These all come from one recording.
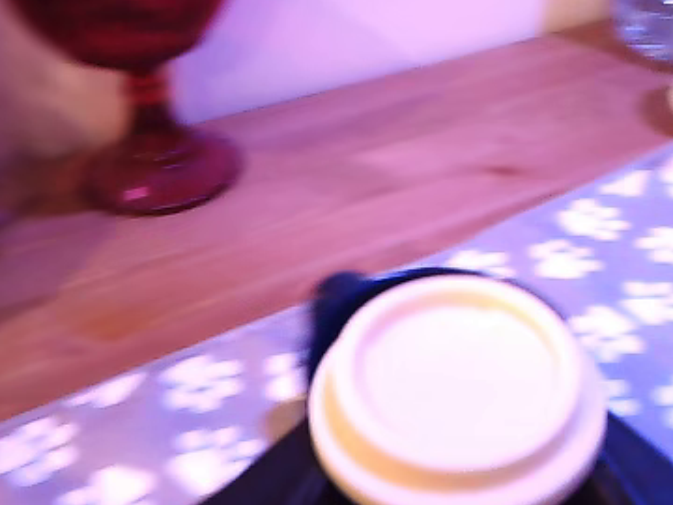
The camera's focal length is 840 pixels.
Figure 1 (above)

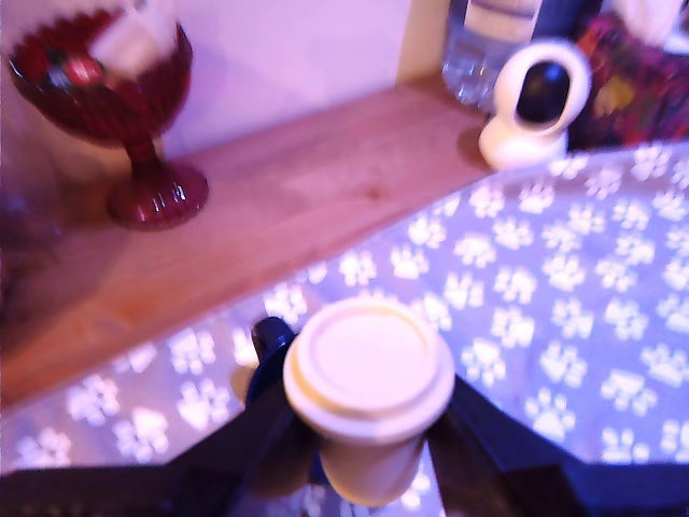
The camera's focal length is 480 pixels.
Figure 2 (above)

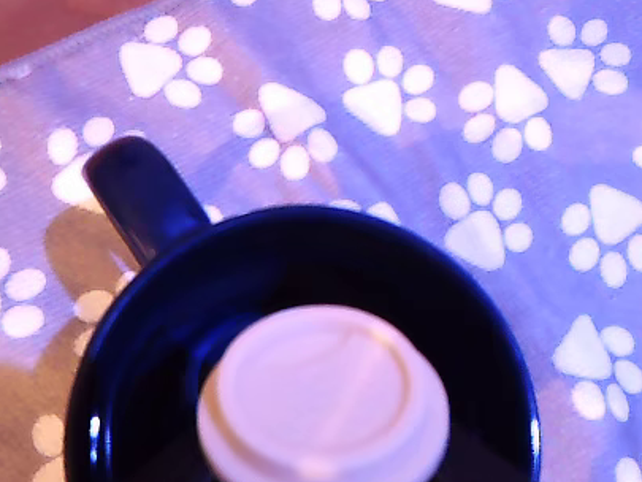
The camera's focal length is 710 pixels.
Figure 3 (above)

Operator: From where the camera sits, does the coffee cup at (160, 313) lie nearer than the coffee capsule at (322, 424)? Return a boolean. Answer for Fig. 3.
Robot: False
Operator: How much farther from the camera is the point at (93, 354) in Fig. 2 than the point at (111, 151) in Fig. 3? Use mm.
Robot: 208
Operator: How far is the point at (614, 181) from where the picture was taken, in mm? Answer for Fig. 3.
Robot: 248
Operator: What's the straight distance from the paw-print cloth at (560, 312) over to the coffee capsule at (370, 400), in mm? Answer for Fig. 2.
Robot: 333
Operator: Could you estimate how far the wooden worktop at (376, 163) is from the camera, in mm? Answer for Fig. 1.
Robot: 518
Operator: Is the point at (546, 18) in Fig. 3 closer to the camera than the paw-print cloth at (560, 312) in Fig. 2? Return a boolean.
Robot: True
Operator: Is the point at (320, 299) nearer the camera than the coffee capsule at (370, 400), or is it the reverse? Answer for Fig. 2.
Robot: coffee capsule at (370, 400)
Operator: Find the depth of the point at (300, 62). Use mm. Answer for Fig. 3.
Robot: 245
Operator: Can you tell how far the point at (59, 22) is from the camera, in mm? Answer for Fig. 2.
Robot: 380
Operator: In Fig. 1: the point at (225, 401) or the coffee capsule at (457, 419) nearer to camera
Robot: coffee capsule at (457, 419)
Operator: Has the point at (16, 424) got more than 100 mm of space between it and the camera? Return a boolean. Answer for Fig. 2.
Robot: True
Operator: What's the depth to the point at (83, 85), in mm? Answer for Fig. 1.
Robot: 528
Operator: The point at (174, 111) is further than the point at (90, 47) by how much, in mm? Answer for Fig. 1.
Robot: 73
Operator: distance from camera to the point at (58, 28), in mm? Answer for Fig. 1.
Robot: 428
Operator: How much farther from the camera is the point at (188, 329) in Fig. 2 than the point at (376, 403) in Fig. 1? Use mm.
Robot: 269
